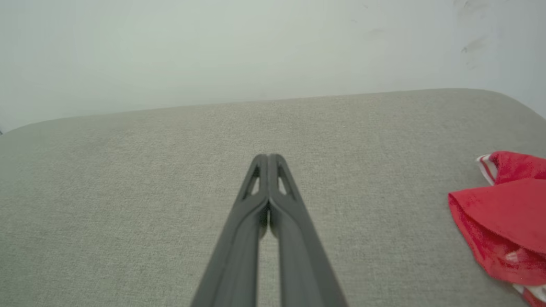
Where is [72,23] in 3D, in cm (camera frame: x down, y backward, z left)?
(-32.5, -59.5, 49.9)

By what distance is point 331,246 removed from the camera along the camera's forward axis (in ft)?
0.762

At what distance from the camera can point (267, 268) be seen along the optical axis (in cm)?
22.0

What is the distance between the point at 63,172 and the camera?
36.8cm

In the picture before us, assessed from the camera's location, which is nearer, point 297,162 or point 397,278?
point 397,278

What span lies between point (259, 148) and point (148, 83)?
1.597ft

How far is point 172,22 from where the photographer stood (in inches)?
22.67

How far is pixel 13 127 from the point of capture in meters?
0.828

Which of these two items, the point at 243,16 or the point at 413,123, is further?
the point at 243,16

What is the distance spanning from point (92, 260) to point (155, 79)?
0.536 metres

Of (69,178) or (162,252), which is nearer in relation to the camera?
(162,252)

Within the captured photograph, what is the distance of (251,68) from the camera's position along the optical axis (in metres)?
0.624

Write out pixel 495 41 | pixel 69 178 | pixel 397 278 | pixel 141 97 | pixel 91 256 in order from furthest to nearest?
1. pixel 141 97
2. pixel 495 41
3. pixel 69 178
4. pixel 91 256
5. pixel 397 278

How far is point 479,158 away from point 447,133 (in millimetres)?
80

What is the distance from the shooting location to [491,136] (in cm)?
32.8

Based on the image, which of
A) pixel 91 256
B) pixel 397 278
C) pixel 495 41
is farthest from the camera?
pixel 495 41

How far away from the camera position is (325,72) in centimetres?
61.2

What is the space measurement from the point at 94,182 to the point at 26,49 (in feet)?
2.056

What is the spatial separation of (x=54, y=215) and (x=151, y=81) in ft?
1.524

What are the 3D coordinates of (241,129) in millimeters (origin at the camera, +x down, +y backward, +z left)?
(-38, -403, 51)

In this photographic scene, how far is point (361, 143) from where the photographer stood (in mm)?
342

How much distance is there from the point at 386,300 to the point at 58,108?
0.973 meters

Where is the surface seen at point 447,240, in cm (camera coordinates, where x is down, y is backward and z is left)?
(7.6, -22.6, -15.3)
